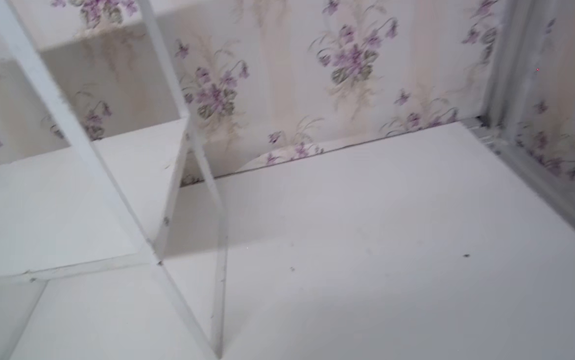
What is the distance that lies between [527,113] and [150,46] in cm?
57.6

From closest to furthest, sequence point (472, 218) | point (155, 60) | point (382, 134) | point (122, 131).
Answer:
point (472, 218) < point (155, 60) < point (122, 131) < point (382, 134)

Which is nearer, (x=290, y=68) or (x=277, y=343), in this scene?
(x=277, y=343)

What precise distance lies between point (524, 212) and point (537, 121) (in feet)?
0.644

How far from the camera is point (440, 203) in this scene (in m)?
0.459

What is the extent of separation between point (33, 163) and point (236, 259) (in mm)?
284

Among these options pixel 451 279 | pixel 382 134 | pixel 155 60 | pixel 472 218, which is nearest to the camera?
pixel 451 279

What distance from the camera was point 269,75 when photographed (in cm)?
54.3

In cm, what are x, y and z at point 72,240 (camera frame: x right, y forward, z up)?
(-18.2, 24.9, -4.7)

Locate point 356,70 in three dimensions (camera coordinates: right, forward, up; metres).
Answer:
(0.102, 0.564, 0.157)

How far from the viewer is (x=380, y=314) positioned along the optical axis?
35.0cm

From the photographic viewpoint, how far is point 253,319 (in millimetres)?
359

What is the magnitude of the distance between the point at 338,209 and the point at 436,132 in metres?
0.218

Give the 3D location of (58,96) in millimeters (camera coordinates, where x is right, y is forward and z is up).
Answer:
(-117, 155, 40)

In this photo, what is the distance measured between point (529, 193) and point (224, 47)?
17.21 inches

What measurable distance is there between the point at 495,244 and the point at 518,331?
9.8 cm

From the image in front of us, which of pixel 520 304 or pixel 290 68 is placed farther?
pixel 290 68

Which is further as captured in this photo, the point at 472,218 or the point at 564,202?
the point at 564,202

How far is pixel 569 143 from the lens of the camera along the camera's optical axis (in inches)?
20.23

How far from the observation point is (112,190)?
188 mm

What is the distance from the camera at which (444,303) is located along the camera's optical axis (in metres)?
0.353

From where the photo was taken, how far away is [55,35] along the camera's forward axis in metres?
0.456

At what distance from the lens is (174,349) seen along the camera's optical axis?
33.8 cm
